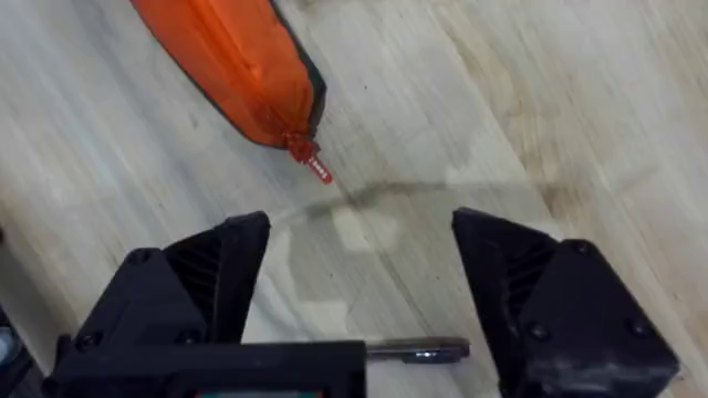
The image puts pixel (522, 135) at a depth of 32.1 cm.
Pixel (533, 174) appears at a camera distance of 32.3 cm.
The camera sees pixel (152, 142) at a depth of 33.9 cm.
distance from pixel (152, 142) to pixel (533, 174) is roughly 31.4 cm
A straight line from pixel (522, 135) to pixel (690, 334) would be 21.1 cm long.
